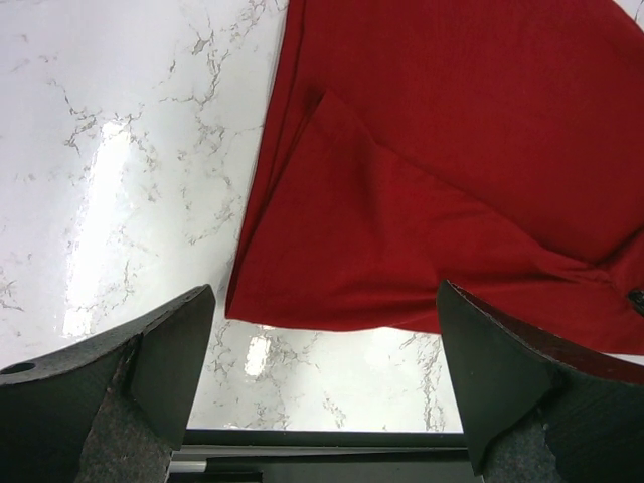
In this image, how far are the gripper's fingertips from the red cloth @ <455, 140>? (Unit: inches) 9.3
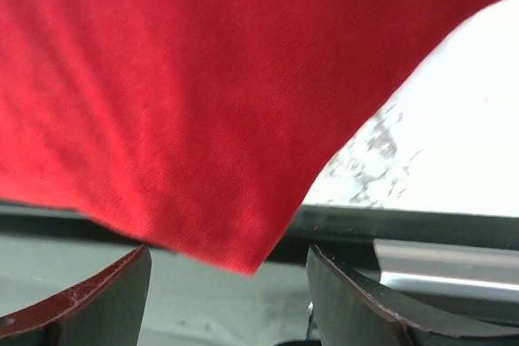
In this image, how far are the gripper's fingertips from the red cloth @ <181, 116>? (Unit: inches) 2.5
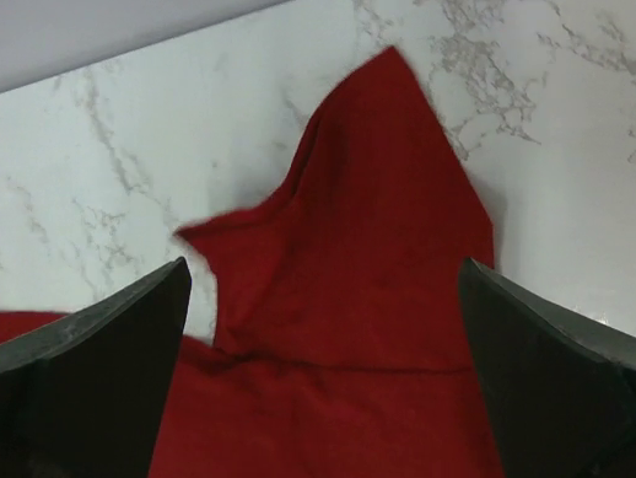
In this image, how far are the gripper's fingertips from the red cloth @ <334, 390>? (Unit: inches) 6.4
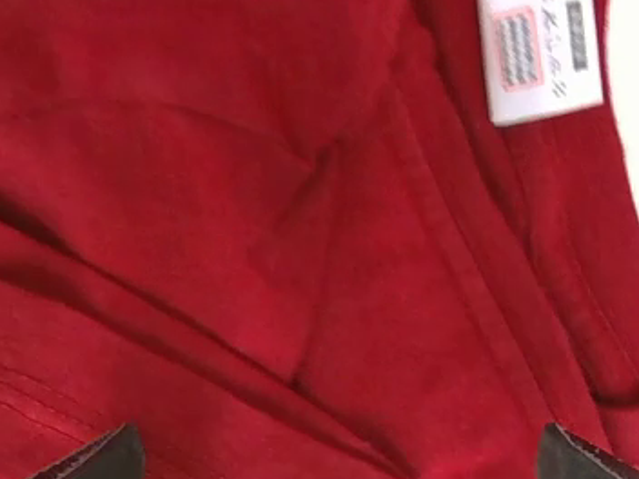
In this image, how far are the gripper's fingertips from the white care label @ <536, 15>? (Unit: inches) 3.7
